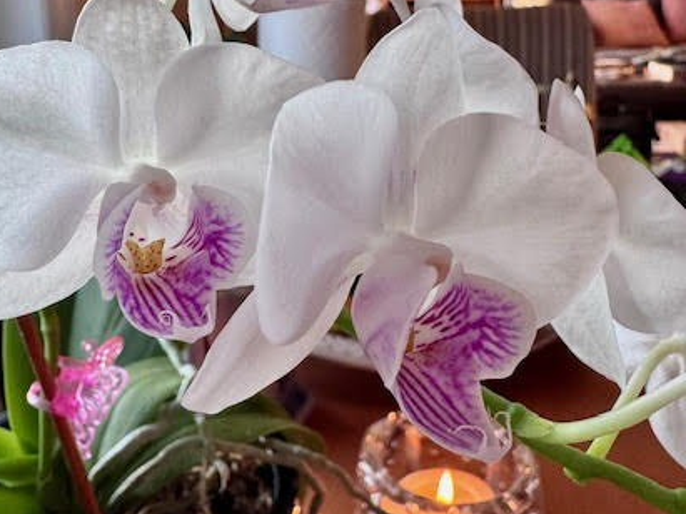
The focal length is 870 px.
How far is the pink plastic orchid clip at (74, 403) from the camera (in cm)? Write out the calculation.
Endpoints: (45, 412), (121, 337)
True size ≈ 4.6 cm
Apparent size = √((121 - 45)² + (412 - 337)²) = 107 px
Depth = focal length × true size / apparent size = 870 × 4.6 / 107 = 37.4 cm
